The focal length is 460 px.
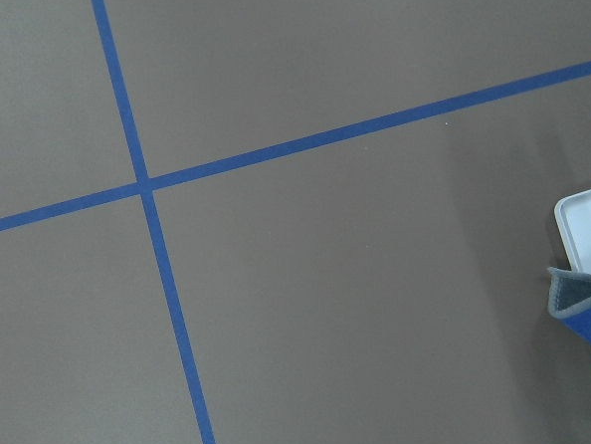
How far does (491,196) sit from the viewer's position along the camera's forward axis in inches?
14.10

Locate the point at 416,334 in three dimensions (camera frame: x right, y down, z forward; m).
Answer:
(0.094, 0.088, 0.362)

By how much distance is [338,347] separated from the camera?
365mm

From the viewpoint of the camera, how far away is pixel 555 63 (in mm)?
354

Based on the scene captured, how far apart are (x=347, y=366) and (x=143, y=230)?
0.195m

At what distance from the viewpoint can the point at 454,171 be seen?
14.14 inches

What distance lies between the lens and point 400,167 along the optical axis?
361 mm

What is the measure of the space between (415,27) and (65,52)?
0.281m

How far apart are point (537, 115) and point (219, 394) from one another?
0.330 meters

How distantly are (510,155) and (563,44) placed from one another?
93 mm

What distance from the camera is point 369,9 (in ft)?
1.182

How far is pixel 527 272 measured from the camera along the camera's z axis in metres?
0.358

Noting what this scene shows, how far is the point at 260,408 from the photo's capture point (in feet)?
1.211

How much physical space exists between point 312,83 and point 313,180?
0.251 ft

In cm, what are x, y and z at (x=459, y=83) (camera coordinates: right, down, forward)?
(12.6, -10.7, 35.8)

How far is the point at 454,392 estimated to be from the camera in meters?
0.362

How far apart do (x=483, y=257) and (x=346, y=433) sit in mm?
174

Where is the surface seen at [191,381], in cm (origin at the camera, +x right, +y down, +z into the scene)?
(-8.4, 12.9, 37.1)

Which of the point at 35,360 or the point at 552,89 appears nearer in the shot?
the point at 552,89
